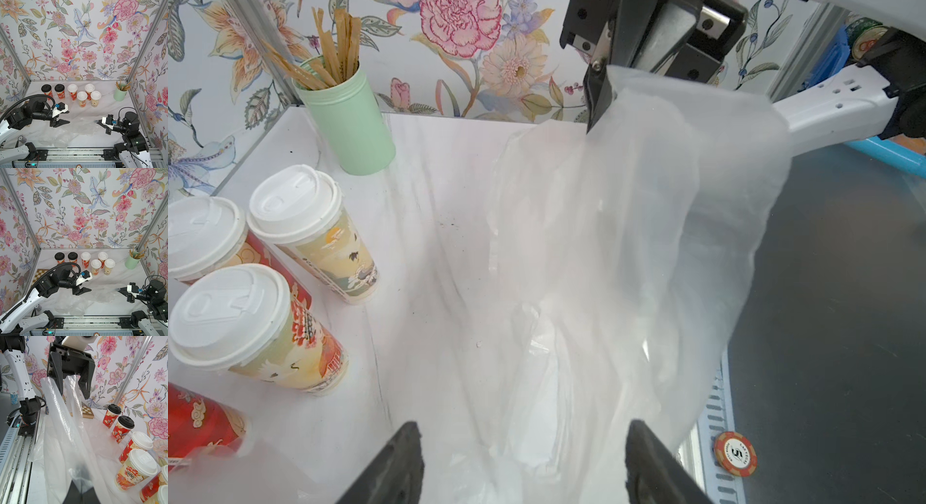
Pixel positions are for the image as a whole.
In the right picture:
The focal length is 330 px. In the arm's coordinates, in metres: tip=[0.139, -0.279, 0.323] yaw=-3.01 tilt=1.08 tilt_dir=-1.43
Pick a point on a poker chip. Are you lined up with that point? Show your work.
Poker chip: at (734, 454)
Spot straight below the gripper: (532, 484)
Error right in the picture ≈ 0.223 m
Error up in the picture ≈ 0.023 m
Picture right, in the arm's axes = (cos(yaw), sin(yaw)) = (cos(-3.01), sin(-3.01)) = (-0.991, -0.131)
Picture up, in the arm's axes = (-sin(yaw), cos(yaw)) = (0.131, -0.991)
Move = error right * picture right + error up * picture up = 0.223 * (-0.991, -0.131) + 0.023 * (0.131, -0.991) = (-0.218, -0.052) m
Target = tip + move = (0.139, -0.279) + (-0.218, -0.052) = (-0.079, -0.331) m
Length of the move = sqrt((-0.218)^2 + (-0.052)^2) = 0.224 m
Lined up (within 0.02 m)? 0.224 >= 0.02, so no
